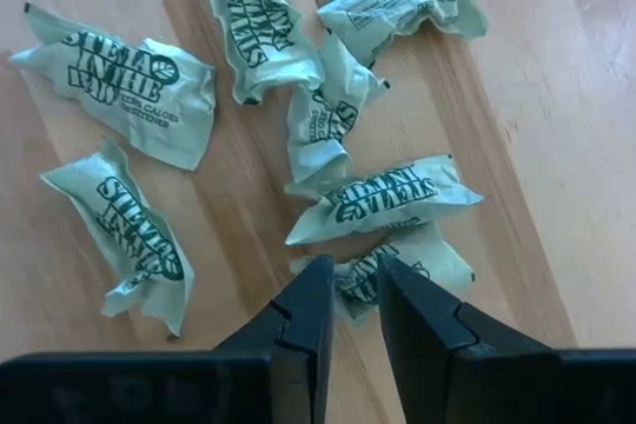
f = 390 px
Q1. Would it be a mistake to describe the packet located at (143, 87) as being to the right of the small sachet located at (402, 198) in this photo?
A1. Yes.

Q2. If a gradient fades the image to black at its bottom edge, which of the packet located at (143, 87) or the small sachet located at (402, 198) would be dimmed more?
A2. The small sachet.

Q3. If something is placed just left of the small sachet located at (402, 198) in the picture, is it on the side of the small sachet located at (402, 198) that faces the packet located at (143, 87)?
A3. Yes.

